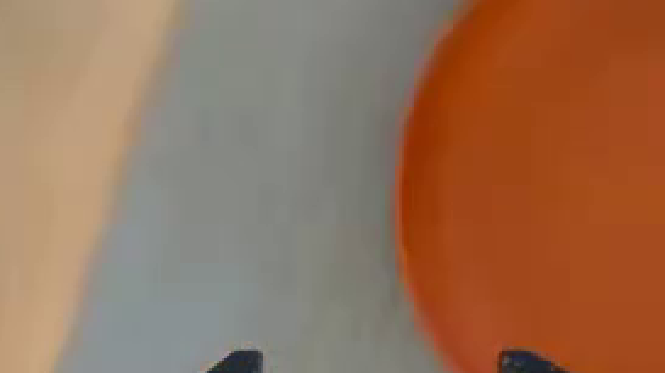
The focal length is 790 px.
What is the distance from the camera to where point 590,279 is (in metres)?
0.273

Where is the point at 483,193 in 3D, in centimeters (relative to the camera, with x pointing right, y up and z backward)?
(5.2, -0.3, -27.4)

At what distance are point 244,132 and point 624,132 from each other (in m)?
0.132

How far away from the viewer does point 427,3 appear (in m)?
0.283

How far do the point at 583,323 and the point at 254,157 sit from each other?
0.430 ft

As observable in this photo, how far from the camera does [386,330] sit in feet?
0.959

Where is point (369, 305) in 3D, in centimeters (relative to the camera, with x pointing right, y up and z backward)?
(1.3, -4.5, -29.2)

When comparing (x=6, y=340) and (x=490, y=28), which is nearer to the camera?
(x=490, y=28)

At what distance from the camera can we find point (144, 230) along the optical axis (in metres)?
0.299

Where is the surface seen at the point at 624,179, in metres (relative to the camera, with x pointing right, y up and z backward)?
(0.099, 0.002, -0.270)

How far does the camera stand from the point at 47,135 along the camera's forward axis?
0.984 ft

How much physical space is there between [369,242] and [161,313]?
0.085m

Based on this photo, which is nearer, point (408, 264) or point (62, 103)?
point (408, 264)

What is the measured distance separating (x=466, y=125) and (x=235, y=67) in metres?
0.087

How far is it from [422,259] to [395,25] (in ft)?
0.275

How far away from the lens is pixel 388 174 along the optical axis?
288mm

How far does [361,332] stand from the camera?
293mm

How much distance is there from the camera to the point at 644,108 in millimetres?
268

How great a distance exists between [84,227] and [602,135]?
0.192 meters

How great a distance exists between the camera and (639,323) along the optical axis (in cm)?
27.1
